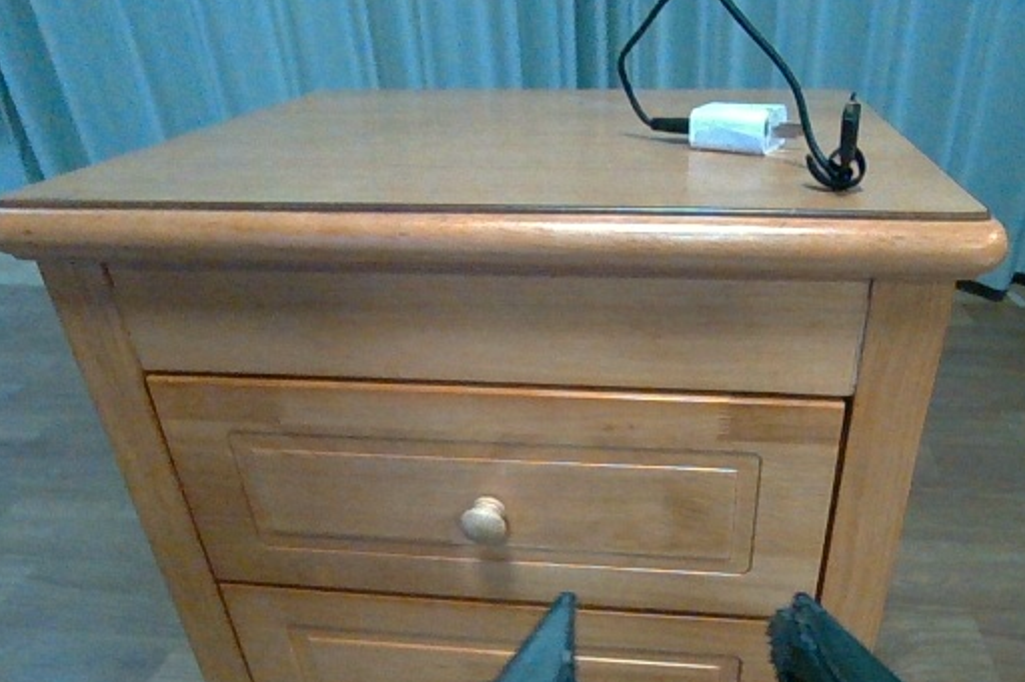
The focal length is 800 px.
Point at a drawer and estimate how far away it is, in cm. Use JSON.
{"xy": [647, 503], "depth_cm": 42.9}
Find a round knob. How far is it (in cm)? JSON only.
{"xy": [483, 523], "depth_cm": 42.4}
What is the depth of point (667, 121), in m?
0.472
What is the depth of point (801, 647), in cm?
9.3
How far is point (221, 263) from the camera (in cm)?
38.3
